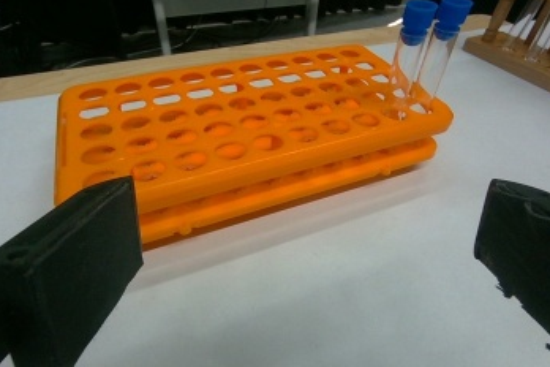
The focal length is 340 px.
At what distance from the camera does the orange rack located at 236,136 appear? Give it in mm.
202 millimeters
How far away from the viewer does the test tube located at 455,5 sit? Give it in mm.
183 millimeters
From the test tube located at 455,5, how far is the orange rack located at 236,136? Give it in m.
0.139 meters
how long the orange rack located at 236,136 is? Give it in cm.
24.0 centimeters
